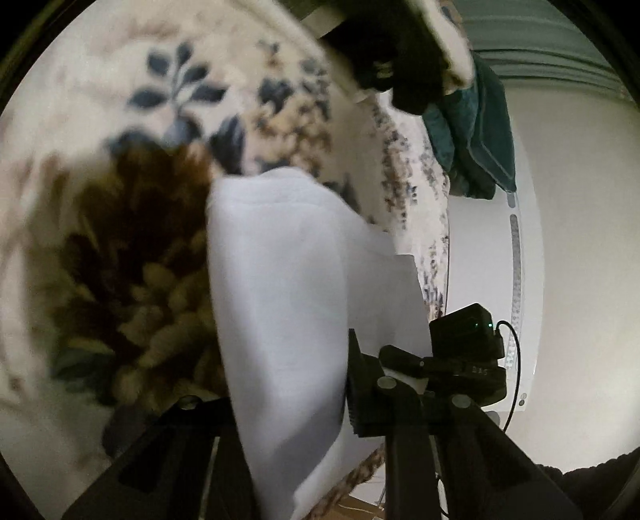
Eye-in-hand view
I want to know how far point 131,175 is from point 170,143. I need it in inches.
1.3in

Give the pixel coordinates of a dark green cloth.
476,132

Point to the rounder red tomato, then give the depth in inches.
I can't see the rounder red tomato here.

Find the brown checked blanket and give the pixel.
I don't see a brown checked blanket.

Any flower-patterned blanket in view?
Yes

